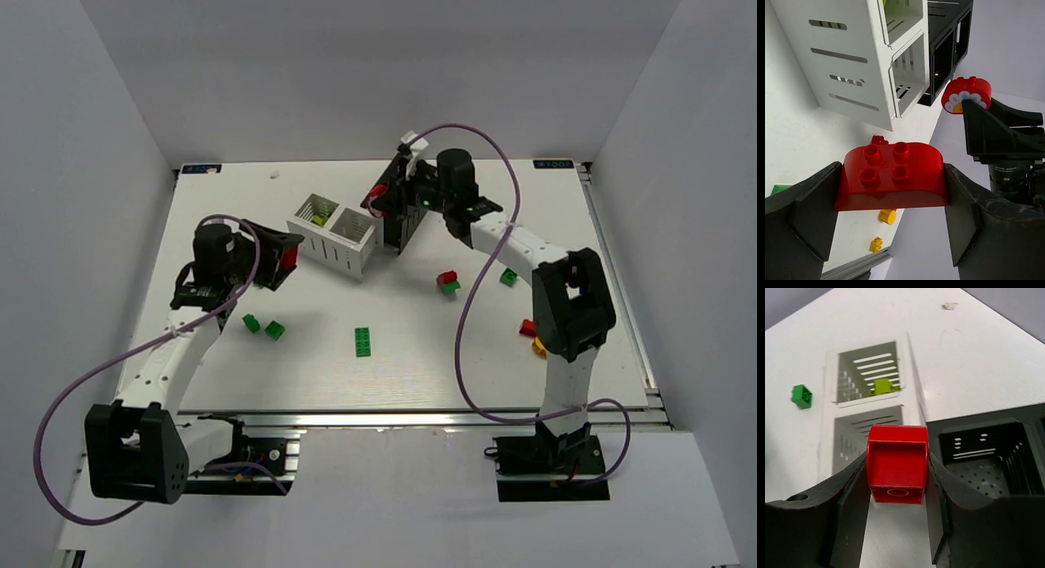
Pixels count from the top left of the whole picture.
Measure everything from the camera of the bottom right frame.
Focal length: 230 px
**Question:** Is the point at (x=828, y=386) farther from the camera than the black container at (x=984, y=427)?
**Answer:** Yep

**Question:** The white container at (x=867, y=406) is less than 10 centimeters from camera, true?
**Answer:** Nope

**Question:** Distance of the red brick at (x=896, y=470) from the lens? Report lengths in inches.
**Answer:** 4.9 inches

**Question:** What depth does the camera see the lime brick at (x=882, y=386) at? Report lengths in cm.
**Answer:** 30.8 centimeters

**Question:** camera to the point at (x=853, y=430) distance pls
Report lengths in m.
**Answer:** 0.272 meters

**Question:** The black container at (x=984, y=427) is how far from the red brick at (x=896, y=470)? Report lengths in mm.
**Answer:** 116 millimeters

